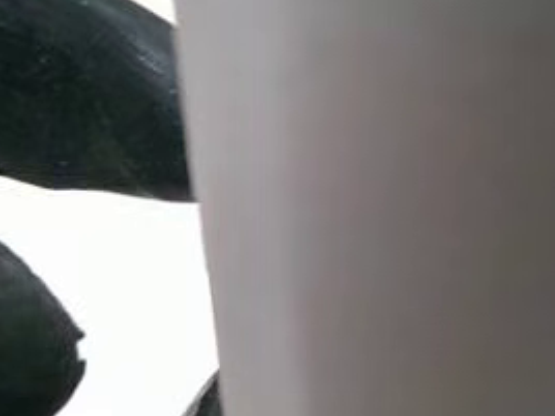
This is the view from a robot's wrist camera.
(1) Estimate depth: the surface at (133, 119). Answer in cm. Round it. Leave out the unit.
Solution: 11
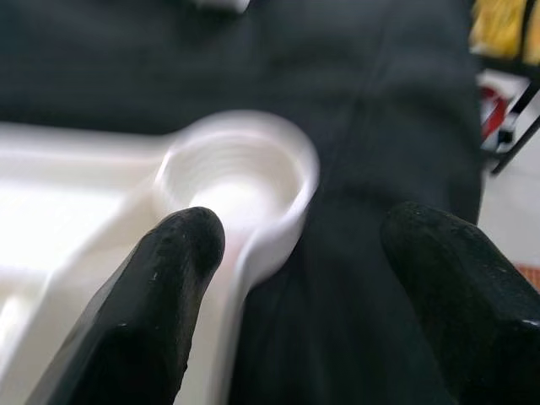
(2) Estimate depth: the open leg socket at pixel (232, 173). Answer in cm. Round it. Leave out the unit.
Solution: 16
